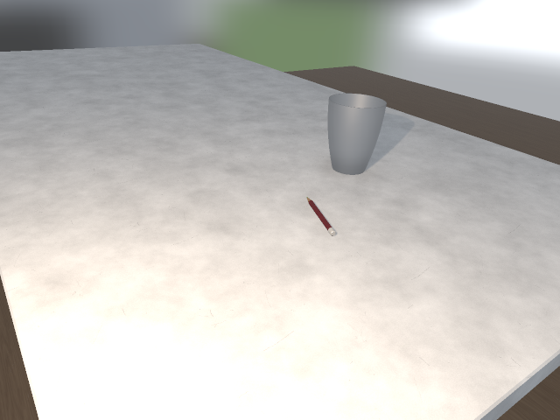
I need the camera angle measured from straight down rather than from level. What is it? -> 62 degrees.
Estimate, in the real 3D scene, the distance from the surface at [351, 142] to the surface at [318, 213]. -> 6.3 inches.
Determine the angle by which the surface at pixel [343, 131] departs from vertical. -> 6 degrees.
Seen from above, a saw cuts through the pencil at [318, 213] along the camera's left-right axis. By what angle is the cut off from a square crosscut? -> 17 degrees.
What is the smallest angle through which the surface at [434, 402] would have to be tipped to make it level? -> 0 degrees.
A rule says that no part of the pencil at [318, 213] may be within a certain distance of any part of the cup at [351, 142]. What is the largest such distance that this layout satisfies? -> 4.5 inches.
